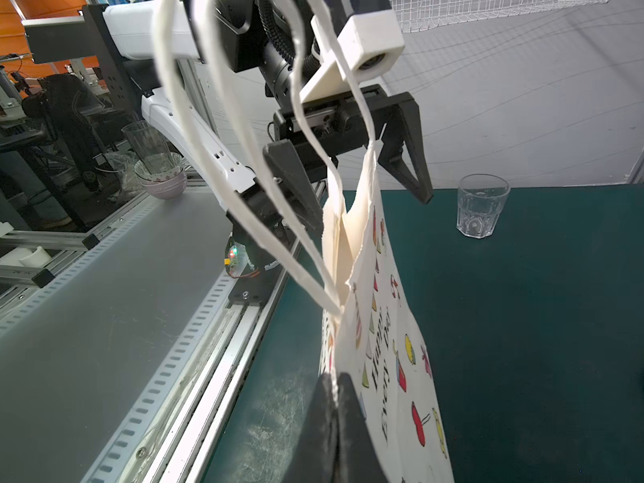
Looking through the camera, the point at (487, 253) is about 48.8 centimetres away.
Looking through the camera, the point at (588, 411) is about 29.4 centimetres away.
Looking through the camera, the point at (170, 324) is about 45.8 centimetres away.
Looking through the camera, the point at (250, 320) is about 43.9 centimetres away.
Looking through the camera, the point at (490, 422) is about 29.9 centimetres away.
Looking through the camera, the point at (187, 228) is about 67.1 centimetres away.
